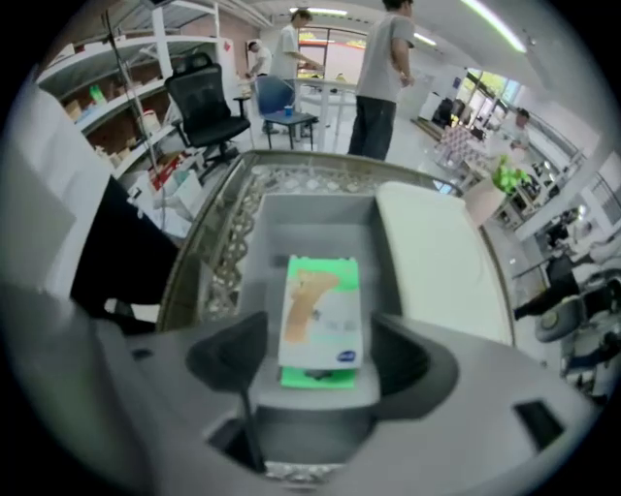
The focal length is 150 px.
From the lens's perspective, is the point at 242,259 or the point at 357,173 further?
the point at 357,173

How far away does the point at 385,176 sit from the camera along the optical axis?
0.998ft

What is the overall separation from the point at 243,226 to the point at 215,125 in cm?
153.1

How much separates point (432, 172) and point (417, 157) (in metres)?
0.432

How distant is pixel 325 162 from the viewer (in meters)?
0.307

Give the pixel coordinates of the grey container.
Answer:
(316,219)

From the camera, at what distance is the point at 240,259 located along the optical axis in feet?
0.644

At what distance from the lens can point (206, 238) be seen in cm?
19.8

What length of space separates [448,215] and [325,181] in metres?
0.220

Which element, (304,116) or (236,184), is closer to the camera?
(236,184)

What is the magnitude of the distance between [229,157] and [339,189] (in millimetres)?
1580

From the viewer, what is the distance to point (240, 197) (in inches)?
9.74

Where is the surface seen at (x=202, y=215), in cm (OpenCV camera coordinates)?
(-18.1, -4.4, 20.2)

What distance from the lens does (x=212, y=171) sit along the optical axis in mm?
1297

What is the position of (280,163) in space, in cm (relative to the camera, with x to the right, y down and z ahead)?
(-7.3, -17.9, 29.9)

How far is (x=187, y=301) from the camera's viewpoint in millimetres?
154

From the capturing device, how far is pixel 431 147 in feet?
7.958

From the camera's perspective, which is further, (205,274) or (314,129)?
(314,129)
